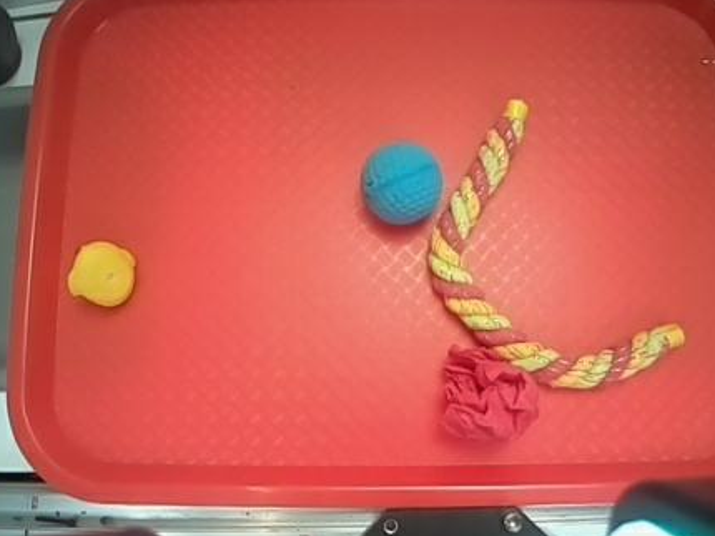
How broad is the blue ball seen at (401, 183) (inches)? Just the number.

1.5

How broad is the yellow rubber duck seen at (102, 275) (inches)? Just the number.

1.2

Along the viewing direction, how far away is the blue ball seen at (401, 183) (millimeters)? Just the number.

257

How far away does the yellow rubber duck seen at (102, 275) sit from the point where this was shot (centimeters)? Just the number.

26.8

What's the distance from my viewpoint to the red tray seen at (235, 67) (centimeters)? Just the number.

29.4

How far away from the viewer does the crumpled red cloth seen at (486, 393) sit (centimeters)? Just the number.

24.9

